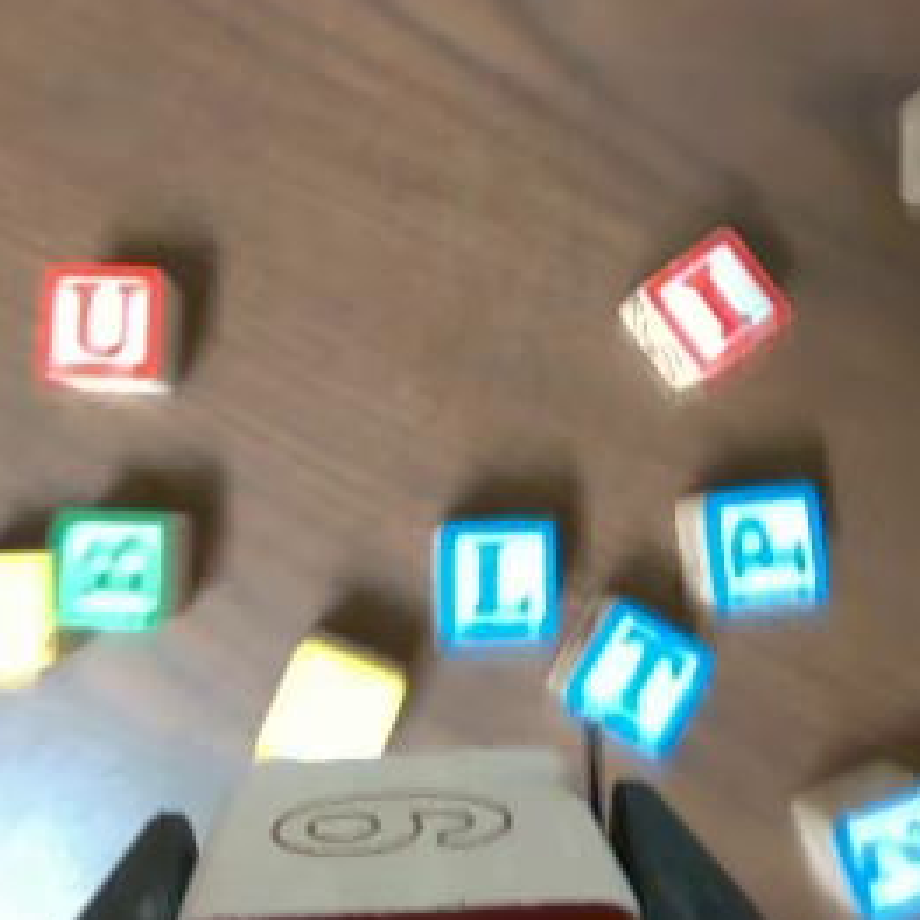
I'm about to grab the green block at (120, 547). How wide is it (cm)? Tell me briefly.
From the image, the width of the green block at (120, 547) is estimated at 3.2 cm.
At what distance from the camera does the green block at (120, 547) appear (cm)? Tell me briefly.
Looking through the camera, the green block at (120, 547) is about 29.4 cm away.
